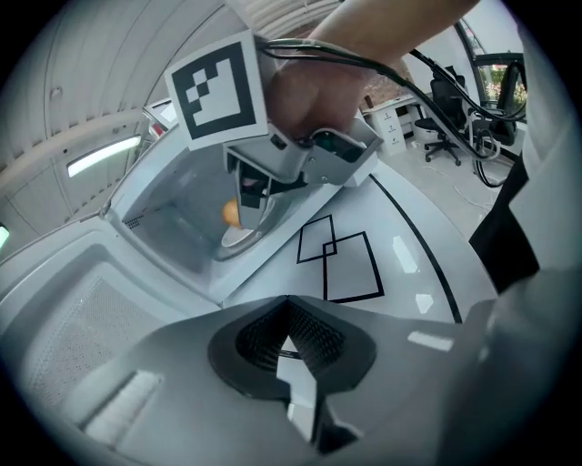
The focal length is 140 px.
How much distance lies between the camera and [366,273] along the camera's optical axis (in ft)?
0.464

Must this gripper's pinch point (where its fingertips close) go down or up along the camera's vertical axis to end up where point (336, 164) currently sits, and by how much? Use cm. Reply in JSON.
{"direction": "up", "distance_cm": 11.1}

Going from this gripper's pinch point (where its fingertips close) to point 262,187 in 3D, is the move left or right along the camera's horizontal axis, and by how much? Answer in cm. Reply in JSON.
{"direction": "left", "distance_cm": 3.2}

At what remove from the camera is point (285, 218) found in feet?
0.768

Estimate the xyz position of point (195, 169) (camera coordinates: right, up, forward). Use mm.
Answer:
(-240, 161, 303)

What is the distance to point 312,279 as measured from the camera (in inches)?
6.97

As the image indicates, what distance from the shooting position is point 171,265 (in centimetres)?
16.6

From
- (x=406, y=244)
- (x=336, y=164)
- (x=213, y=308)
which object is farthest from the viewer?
(x=213, y=308)

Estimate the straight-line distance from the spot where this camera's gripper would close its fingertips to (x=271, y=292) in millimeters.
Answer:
100

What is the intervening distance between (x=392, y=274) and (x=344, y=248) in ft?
0.236

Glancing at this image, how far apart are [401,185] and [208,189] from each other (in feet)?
1.534

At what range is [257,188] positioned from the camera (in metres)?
0.130

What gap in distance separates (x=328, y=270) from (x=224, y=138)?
0.577 ft

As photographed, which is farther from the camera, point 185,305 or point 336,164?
point 185,305

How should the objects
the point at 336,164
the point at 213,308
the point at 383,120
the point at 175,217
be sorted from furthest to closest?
the point at 383,120 → the point at 175,217 → the point at 213,308 → the point at 336,164

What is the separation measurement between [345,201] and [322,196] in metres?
0.046

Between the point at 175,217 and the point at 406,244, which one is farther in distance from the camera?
the point at 175,217

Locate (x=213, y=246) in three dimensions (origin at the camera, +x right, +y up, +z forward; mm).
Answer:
(-210, -42, 364)

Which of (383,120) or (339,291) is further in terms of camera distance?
(383,120)

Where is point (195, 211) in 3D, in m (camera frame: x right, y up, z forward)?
(-0.276, 0.060, 0.370)

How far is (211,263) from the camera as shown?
273 millimetres

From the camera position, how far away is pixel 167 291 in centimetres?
13.5

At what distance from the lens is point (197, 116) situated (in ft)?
0.199

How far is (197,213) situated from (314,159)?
15.66 inches

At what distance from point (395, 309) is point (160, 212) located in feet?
1.384

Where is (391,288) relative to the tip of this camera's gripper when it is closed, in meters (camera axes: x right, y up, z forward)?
(0.098, -0.004, 0.005)

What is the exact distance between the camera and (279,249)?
25.7 centimetres
